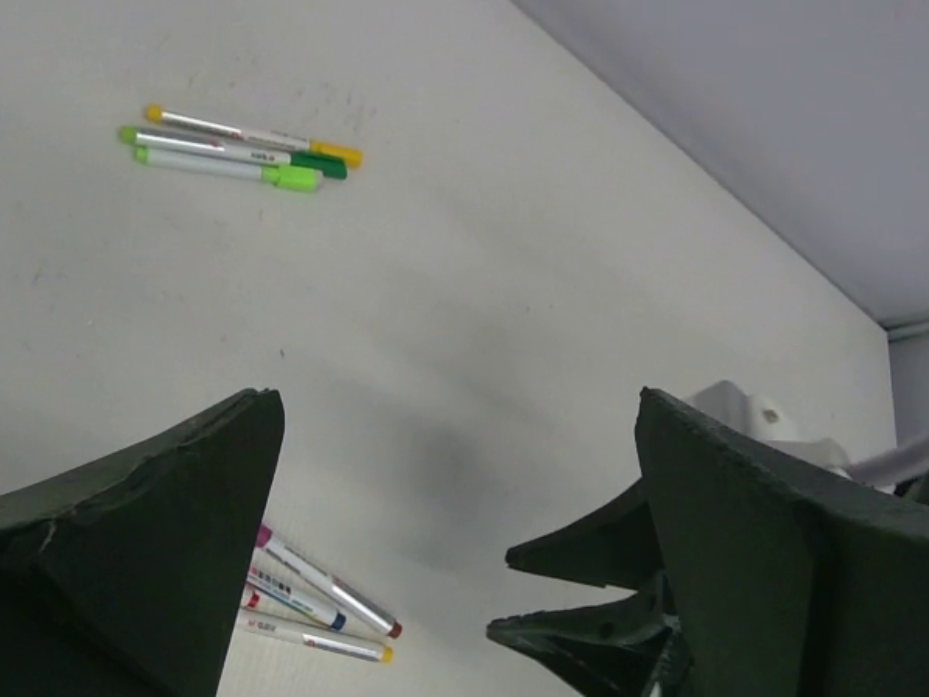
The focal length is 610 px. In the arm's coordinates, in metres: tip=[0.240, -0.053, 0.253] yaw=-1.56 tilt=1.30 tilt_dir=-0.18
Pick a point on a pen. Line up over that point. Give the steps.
Pen: pixel (349, 602)
Where the gripper would land: (209, 487)
Offset right in the picture ≈ 0.085 m
Offset up in the picture ≈ -0.059 m
Picture right, in the arm's axes = (cos(yaw), sin(yaw)) = (cos(-1.56), sin(-1.56)) = (0.011, -1.000)
Picture up, in the arm's axes = (-sin(yaw), cos(yaw)) = (1.000, 0.011)
Move = offset right × picture right + offset up × picture up = 0.085 × (0.011, -1.000) + (-0.059) × (1.000, 0.011) = (-0.058, -0.086) m
New position = tip + move = (0.240, -0.053) + (-0.058, -0.086) = (0.182, -0.139) m
Distance to move = √((-0.058)² + (-0.086)²) = 0.104 m
Lined up already (within 0.02 m)? 0.104 ≥ 0.02, so no
